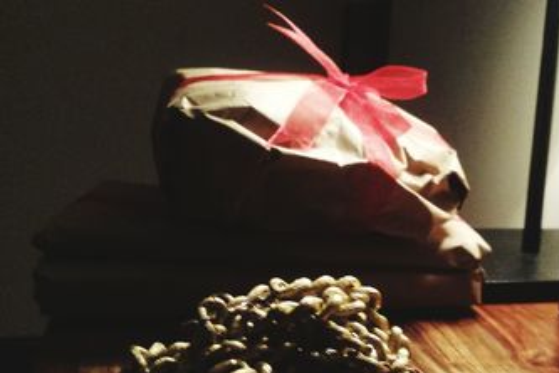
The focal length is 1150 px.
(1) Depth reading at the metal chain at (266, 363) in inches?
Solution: 22.7 inches
